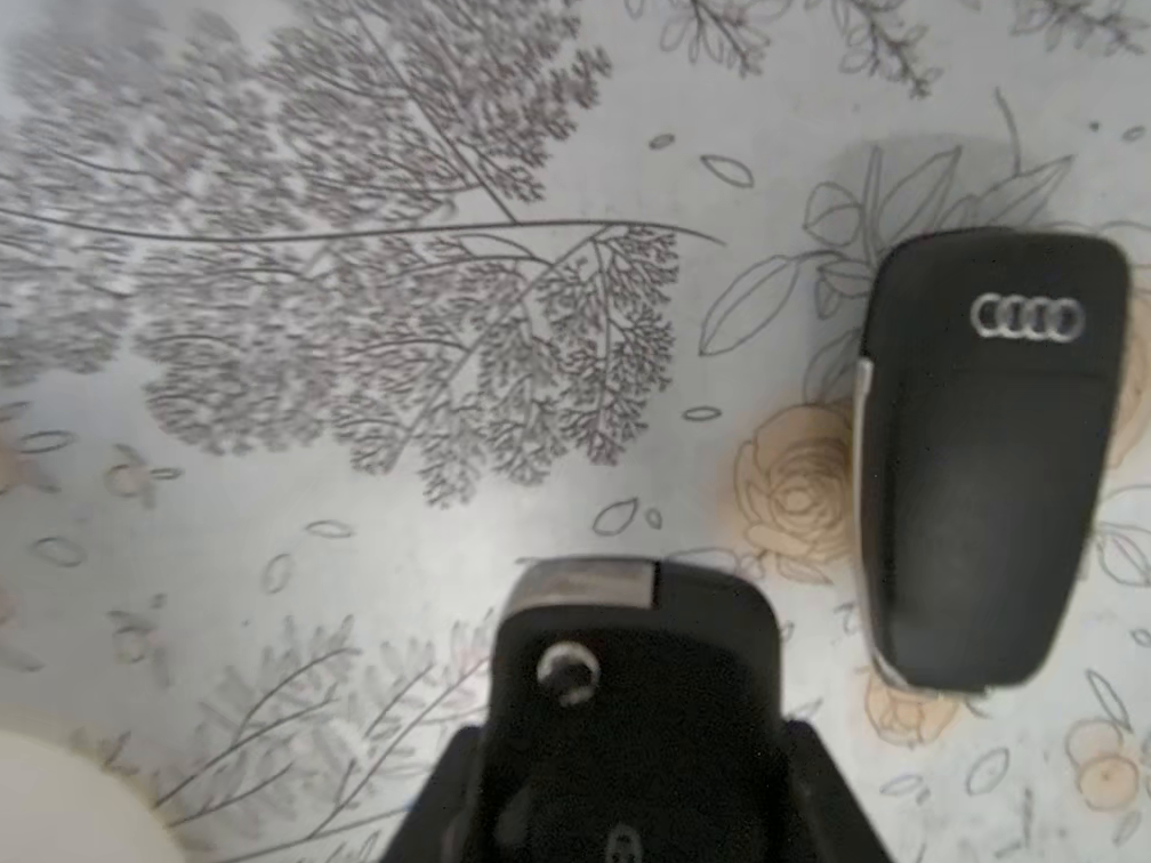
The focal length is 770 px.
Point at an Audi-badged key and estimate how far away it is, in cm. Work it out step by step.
Location: (988, 372)
Endpoints: (855, 447), (1101, 471)
Size in pixels = √((1101 - 855)² + (471 - 447)²) = 247 px
Physical size ≈ 3.4 cm
Depth = focal length · physical size / size in pixels = 770 · 3.4 / 247 = 10.6 cm
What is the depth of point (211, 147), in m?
0.123
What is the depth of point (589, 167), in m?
0.123
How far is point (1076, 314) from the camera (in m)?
0.105
